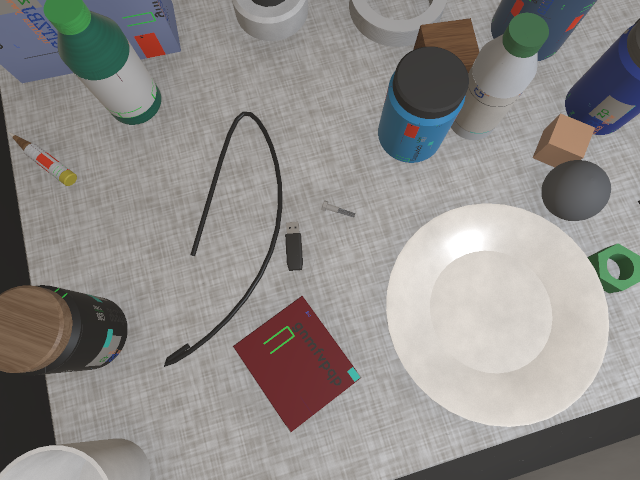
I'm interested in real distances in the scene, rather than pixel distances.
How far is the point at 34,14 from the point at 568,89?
1.725ft

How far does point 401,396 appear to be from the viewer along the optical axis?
1.341 feet

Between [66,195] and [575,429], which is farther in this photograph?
[575,429]

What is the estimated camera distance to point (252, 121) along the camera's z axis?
1.553 feet

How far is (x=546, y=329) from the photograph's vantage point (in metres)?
0.42

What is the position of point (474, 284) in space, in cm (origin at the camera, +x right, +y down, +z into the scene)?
(14.6, 4.2, 42.7)

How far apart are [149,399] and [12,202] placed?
62.5cm

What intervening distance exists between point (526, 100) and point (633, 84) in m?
0.11

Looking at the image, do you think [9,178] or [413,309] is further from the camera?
[9,178]

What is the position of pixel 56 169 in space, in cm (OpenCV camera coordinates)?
(-26.0, -7.0, 44.7)

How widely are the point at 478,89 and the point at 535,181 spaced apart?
0.12 meters

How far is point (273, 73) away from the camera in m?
0.49

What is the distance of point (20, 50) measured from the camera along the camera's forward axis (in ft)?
1.45

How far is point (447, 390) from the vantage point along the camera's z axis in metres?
0.40

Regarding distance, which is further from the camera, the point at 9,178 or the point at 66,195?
the point at 9,178

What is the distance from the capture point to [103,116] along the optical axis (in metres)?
0.48

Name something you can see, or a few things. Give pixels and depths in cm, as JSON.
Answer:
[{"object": "block", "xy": [563, 141], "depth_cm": 42.8}, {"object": "box", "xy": [296, 363], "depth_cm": 38.7}]

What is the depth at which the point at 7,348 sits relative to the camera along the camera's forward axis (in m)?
0.32
